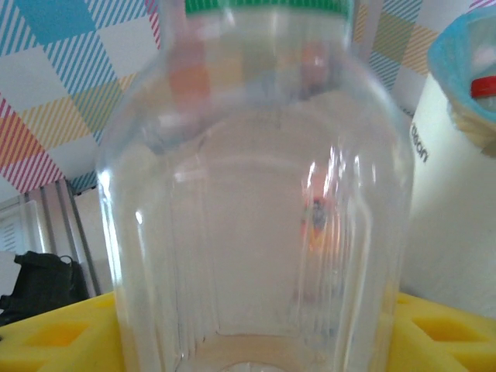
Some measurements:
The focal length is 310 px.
Would turning the camera right swing it toward or away from the bin at 457,225?
=> toward
Using clock directions with 12 straight ahead, is the teal bag at 457,46 nearer 3 o'clock or 9 o'clock for someone behind the camera facing the same way?
=> 3 o'clock
